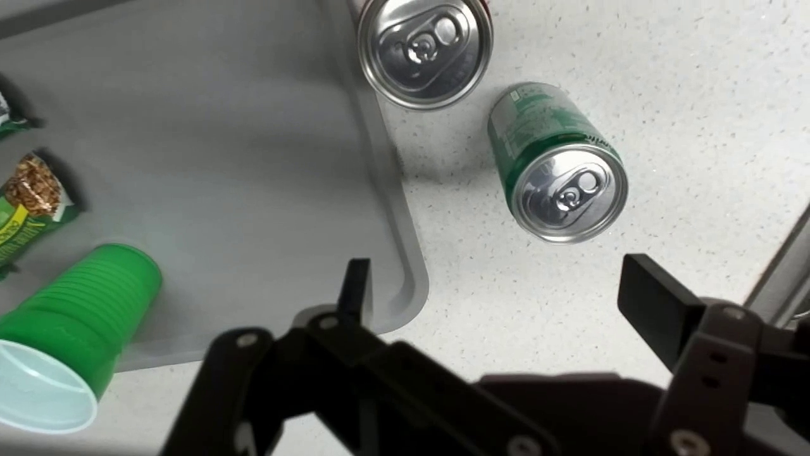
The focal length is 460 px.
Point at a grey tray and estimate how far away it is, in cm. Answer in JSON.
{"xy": [212, 135], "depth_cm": 32.1}
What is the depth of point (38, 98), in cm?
31.1
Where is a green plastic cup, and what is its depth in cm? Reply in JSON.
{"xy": [68, 330], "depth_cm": 28.9}
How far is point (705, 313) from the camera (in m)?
0.112
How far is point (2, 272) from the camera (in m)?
0.379
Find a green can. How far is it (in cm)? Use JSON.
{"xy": [560, 168], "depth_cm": 21.3}
